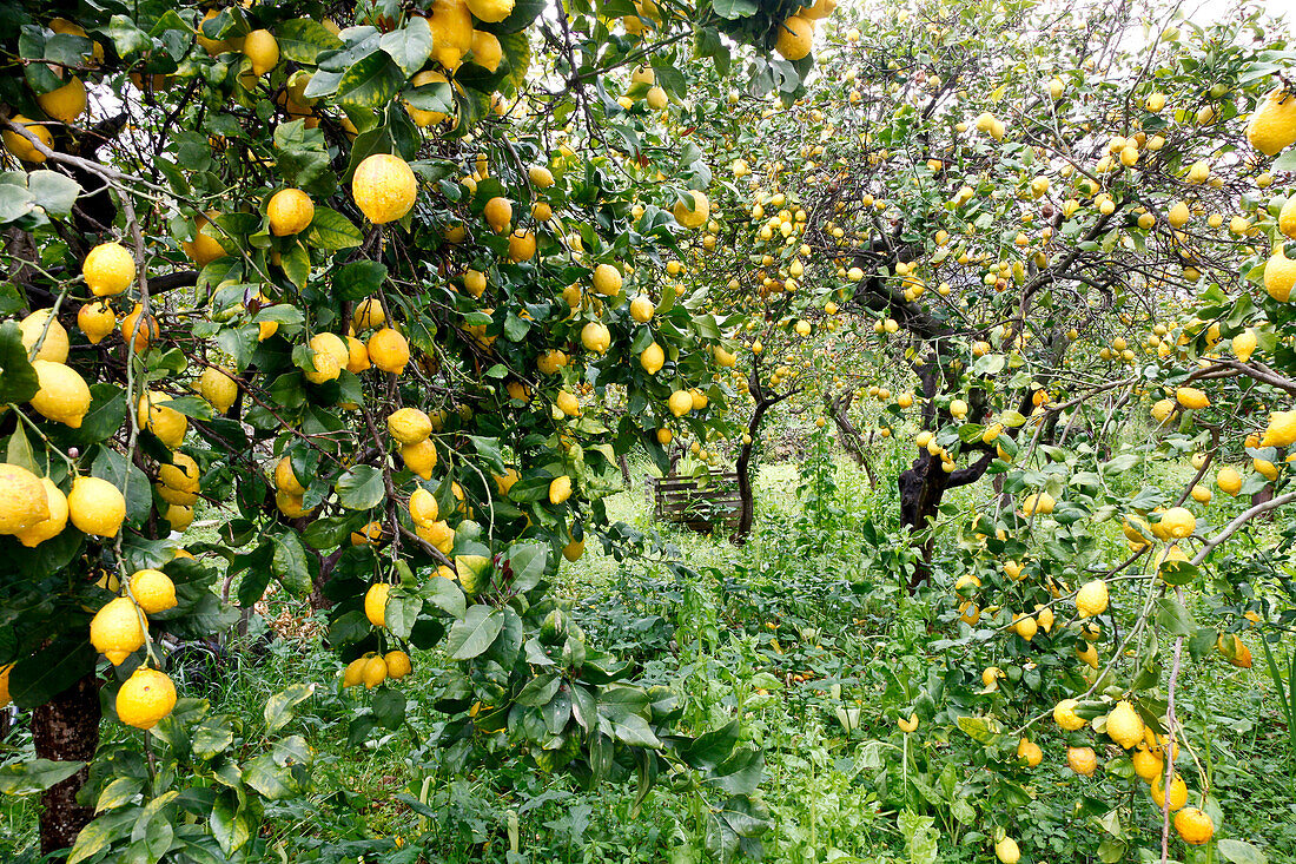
width of the green leaf at 51,670 in inches?
around 2.3 in
The green leaf at 51,670 length in inches?
around 4.5 in
Say the depth of the green leaf at 51,670. Measure in inches.
around 37.3 in
